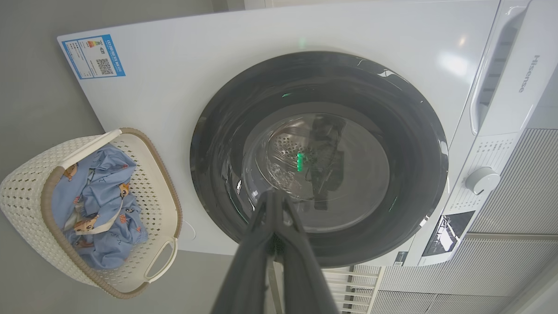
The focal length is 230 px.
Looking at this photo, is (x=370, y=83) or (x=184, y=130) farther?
(x=184, y=130)

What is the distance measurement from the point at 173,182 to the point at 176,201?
0.154ft

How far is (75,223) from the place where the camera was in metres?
0.376

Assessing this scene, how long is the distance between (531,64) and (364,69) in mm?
240

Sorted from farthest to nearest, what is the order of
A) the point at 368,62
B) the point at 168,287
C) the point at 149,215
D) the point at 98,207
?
the point at 168,287 > the point at 149,215 > the point at 98,207 > the point at 368,62

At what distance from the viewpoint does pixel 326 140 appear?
455 mm

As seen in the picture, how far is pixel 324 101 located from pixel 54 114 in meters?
0.458

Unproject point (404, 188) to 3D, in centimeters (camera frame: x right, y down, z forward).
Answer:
(22.6, 5.8, 41.3)

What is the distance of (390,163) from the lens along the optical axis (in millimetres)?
411

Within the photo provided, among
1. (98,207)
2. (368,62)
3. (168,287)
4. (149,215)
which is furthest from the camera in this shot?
(168,287)

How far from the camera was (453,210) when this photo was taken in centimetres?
46.2

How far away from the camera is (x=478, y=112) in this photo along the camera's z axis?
346 millimetres

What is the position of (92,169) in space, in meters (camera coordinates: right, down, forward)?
(-0.331, 0.023, 0.401)

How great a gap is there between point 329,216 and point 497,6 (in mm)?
443

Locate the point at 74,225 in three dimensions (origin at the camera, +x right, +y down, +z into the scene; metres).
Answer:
(-0.338, 0.114, 0.371)

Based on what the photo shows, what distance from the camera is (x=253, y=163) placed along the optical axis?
48.5cm

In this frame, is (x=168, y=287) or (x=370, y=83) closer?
(x=370, y=83)

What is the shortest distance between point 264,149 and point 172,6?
498 millimetres

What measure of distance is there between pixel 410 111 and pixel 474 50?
0.113 m

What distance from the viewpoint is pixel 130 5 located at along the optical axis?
1.655 ft

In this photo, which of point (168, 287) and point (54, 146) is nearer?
point (54, 146)

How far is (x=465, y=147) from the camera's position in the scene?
0.381 metres

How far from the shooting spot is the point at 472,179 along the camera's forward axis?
40.8cm
